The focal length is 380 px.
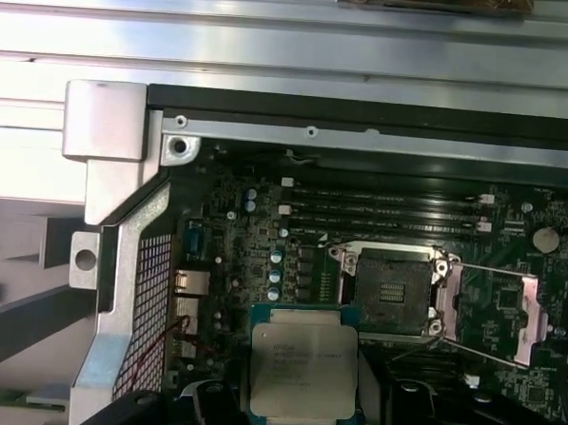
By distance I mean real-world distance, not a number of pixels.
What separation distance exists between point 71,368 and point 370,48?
1.197 feet

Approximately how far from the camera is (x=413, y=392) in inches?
4.27

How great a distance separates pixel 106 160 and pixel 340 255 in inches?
7.60

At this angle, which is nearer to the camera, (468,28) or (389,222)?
(389,222)

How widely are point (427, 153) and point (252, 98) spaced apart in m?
0.070

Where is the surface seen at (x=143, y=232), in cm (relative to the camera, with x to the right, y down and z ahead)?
(-6.0, 0.9, 16.1)

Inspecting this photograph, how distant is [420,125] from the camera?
0.143m

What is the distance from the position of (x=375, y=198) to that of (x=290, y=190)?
0.219 ft

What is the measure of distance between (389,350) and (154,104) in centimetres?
25.0

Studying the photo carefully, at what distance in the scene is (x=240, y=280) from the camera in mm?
294

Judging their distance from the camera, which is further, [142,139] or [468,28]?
[468,28]

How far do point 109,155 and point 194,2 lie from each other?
0.229 meters

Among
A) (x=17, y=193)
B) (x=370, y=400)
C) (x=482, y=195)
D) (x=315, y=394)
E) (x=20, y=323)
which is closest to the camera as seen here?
(x=370, y=400)

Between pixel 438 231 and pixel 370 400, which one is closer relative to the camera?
pixel 370 400

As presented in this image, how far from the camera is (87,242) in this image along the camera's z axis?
0.159 metres

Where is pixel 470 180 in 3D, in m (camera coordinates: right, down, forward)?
(0.144, -0.025, 0.291)

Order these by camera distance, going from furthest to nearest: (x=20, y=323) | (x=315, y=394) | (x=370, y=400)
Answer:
(x=20, y=323) → (x=315, y=394) → (x=370, y=400)

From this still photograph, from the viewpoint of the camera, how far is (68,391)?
0.300 meters

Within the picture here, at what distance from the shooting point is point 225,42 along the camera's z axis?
0.313 metres

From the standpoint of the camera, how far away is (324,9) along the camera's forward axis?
0.314m

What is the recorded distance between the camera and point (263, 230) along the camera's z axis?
0.295m

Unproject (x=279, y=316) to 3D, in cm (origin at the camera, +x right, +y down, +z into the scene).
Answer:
(-0.2, 4.2, 15.4)

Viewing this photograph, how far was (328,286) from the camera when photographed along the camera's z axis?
295 millimetres
